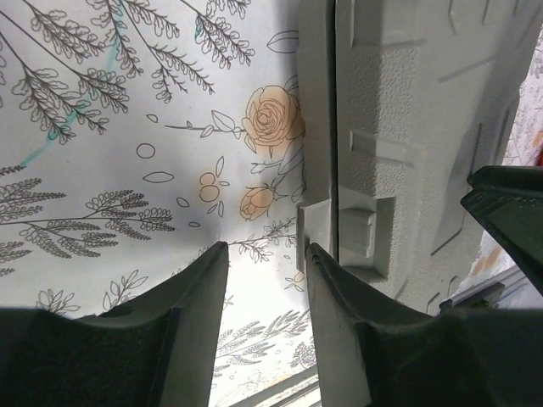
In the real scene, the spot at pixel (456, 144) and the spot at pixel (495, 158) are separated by 60 mm, point to point.
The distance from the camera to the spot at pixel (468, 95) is 137 mm.
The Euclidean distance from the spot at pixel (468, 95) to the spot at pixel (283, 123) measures 79 mm.
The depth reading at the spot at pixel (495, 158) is 187 mm.
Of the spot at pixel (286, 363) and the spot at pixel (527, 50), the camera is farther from the spot at pixel (286, 363).
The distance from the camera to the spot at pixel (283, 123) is 147 mm.
